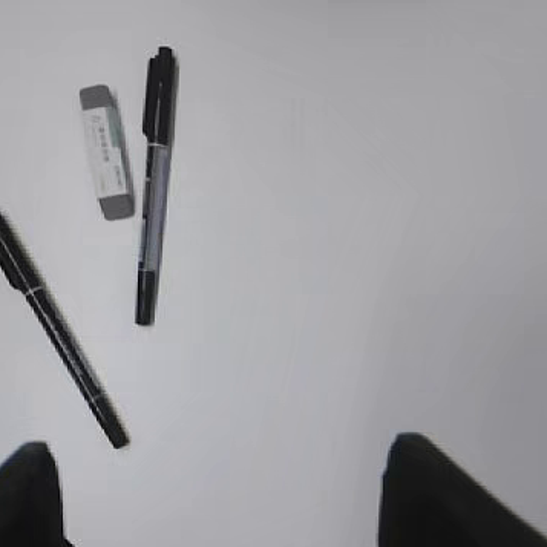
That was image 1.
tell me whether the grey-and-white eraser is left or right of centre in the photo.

left

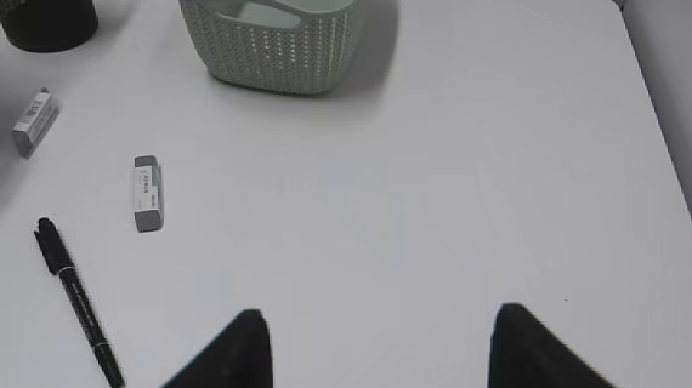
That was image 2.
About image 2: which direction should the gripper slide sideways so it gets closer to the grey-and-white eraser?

left

